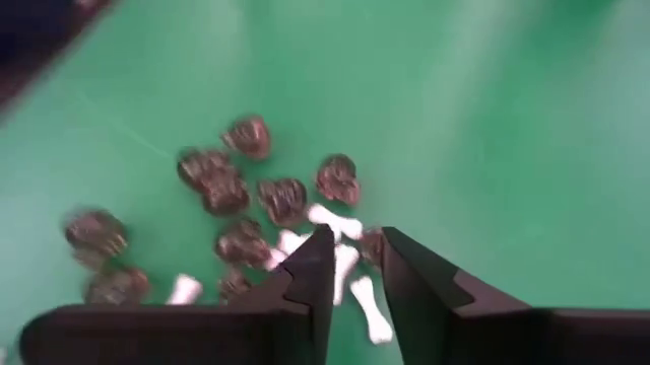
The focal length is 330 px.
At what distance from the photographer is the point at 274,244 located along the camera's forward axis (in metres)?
0.147

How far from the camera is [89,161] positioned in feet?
0.518

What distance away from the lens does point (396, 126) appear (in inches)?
7.06

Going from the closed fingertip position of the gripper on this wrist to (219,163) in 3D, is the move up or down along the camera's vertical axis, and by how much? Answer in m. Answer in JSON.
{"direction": "up", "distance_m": 0.028}

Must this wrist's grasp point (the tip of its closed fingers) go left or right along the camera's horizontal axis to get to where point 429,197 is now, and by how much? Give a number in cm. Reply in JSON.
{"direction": "right", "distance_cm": 4.0}

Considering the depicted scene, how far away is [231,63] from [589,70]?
0.224 m

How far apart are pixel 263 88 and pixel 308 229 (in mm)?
88

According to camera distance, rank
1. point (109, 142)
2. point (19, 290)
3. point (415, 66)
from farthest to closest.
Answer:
point (415, 66) > point (109, 142) > point (19, 290)

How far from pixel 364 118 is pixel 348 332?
10.8cm

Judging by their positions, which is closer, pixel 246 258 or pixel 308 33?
pixel 246 258

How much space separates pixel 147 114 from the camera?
174mm

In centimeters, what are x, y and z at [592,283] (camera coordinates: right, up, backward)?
(12.1, -4.6, -14.8)

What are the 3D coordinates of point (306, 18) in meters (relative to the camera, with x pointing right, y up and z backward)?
(-0.014, 0.109, -0.215)

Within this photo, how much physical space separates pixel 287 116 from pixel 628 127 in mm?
195

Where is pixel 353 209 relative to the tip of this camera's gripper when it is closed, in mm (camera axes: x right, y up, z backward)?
(2, 6, -47)

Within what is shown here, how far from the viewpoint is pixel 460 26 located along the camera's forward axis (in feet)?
0.715

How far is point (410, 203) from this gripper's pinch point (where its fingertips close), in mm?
59

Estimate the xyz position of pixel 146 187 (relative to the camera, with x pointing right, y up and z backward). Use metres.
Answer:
(-0.086, -0.002, -0.155)

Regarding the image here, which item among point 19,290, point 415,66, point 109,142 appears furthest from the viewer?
point 415,66

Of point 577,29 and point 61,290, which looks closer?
point 61,290

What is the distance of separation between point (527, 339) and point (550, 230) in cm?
13.7

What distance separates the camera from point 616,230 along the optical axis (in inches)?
6.26

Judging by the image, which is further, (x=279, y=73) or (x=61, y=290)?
(x=279, y=73)

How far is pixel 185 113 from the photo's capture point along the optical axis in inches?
6.93

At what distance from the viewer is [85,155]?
0.522ft

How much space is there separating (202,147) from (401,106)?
110mm

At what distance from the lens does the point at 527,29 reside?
0.722 ft
